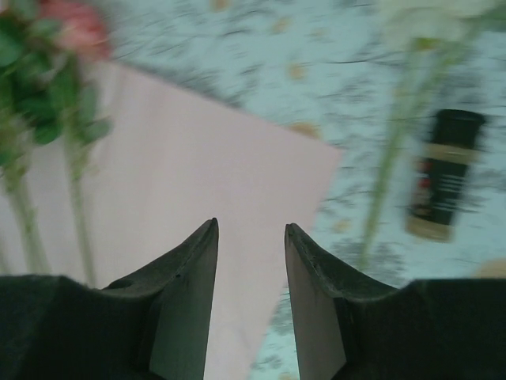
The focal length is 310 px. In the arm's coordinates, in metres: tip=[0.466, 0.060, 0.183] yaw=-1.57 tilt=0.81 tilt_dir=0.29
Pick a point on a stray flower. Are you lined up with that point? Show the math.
Stray flower: at (83, 35)
Going straight down, the gripper lands at: (301, 191)
Gap right in the image ≈ -0.212 m
Gap up in the image ≈ 0.154 m
Image right, in the arm's axes = (cos(yaw), sin(yaw)) = (cos(-1.57), sin(-1.57)) = (0.001, -1.000)
Image up, in the arm's axes = (-sin(yaw), cos(yaw)) = (1.000, 0.001)
Move = gap right · image right + gap up · image up = -0.212 · (0.001, -1.000) + 0.154 · (1.000, 0.001) = (0.154, 0.212) m
Target = tip + move = (0.466, 0.060) + (0.154, 0.212) = (0.620, 0.272) m
Length of the move = √(0.154² + 0.212²) = 0.262 m
Lined up (within 0.02 m)? 0.262 ≥ 0.02, so no
